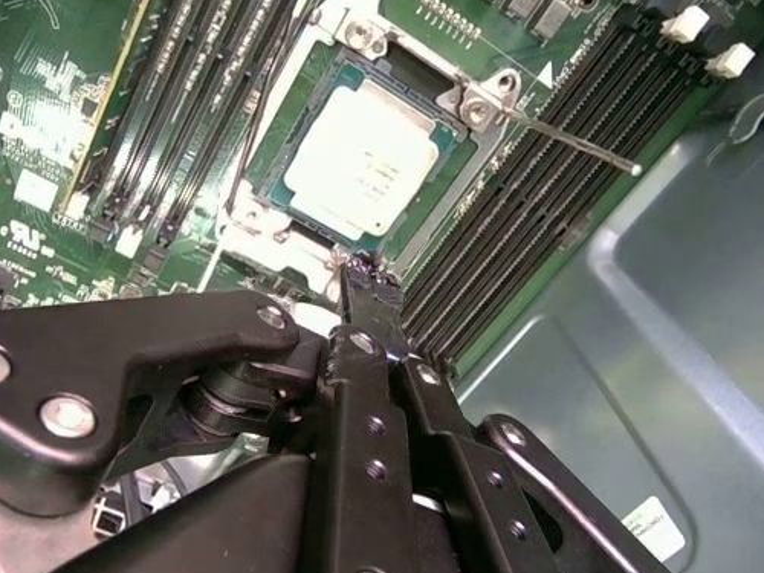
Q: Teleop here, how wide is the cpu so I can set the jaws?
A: 4 cm
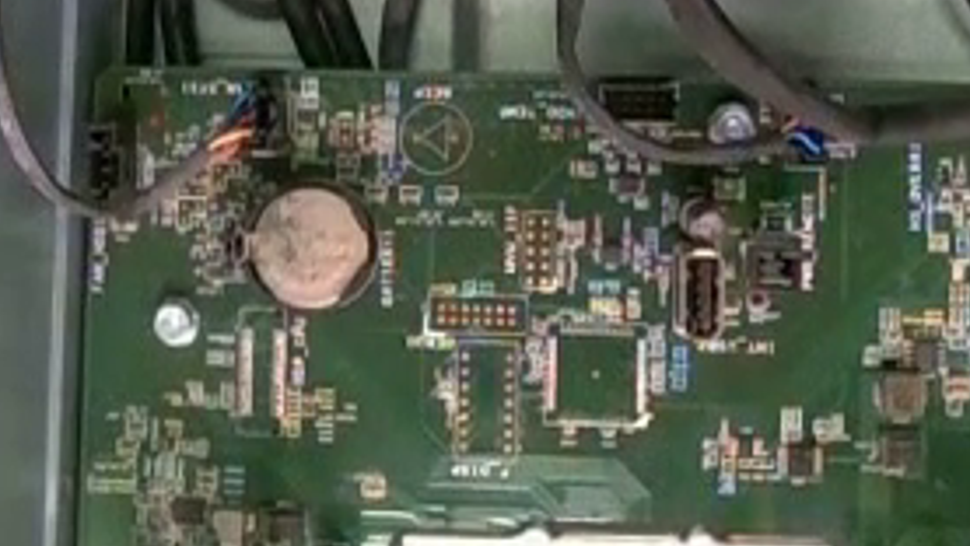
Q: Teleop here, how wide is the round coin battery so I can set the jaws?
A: 2 cm
